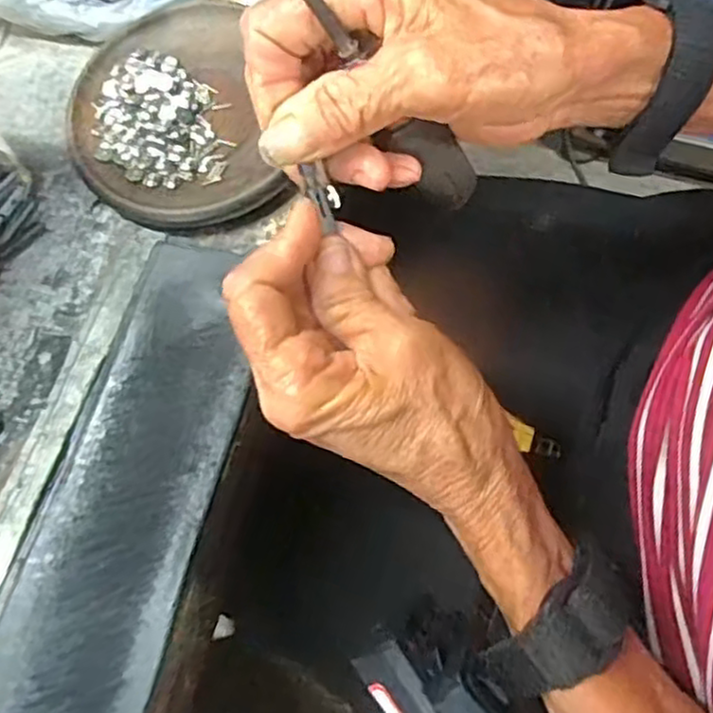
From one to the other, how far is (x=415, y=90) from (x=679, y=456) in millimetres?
192

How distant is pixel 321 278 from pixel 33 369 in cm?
14.1

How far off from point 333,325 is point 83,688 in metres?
0.15

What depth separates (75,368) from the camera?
30.9 cm

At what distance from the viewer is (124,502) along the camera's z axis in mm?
280

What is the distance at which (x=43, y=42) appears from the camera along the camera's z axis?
361 mm

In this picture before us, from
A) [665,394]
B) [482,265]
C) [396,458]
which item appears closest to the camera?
[396,458]

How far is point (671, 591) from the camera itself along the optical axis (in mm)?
290

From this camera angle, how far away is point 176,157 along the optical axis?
0.33 meters

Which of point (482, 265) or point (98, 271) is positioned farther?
point (482, 265)

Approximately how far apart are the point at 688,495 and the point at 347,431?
15.5 cm

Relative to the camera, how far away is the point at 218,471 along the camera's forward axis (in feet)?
0.92

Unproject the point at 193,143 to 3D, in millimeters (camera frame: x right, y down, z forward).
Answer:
(-73, -98, 330)

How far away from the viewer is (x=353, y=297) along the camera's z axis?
0.798 feet

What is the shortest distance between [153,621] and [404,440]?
0.365 ft

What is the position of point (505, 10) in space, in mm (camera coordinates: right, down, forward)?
(44, -103, 206)

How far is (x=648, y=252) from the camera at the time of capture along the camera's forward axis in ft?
1.36

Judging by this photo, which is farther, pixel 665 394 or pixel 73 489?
pixel 665 394

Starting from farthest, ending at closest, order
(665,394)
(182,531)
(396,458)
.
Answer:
(665,394) > (182,531) > (396,458)

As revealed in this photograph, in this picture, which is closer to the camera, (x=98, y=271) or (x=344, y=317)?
(x=344, y=317)

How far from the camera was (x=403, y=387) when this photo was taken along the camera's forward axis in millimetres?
225

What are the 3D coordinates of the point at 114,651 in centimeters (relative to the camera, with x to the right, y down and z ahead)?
(-8.1, 9.9, 26.4)

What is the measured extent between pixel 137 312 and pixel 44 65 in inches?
5.91
